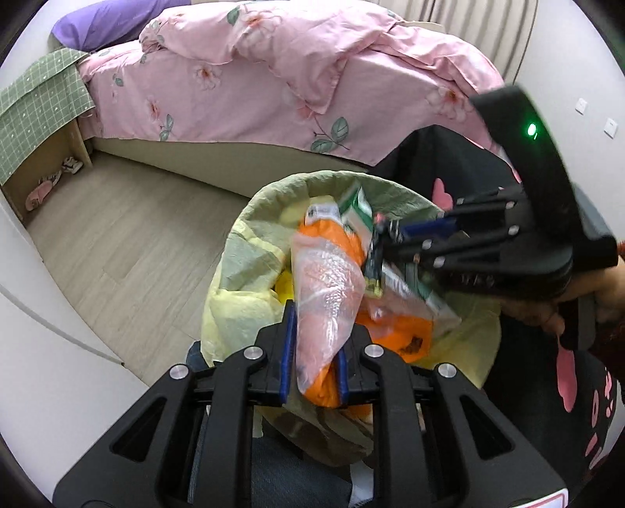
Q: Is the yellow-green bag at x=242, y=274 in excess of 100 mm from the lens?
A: Yes.
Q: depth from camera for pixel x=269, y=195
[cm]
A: Pixel x=269, y=195 sits about 17.8 cm away.
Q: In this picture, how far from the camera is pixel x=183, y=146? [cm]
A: Depth: 71.9 cm.
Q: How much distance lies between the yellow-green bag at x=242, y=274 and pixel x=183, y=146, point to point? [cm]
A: Roughly 80.7 cm in a straight line.
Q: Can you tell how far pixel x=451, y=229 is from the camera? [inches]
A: Around 5.9 in.
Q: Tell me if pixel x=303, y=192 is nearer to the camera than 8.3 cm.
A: No.
